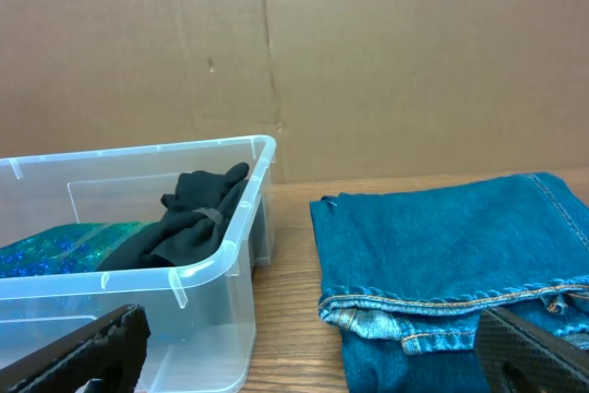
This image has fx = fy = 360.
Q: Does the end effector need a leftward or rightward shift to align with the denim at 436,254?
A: Right
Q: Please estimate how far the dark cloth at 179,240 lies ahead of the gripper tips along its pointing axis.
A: 19.1 cm
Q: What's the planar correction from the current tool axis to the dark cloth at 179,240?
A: Left: 11.6 cm; down: 9.3 cm
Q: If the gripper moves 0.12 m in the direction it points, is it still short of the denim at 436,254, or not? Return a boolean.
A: True
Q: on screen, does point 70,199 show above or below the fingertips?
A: Above
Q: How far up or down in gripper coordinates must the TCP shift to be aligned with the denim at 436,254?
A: Down: 12.0 cm
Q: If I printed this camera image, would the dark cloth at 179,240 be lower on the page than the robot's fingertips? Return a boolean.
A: False
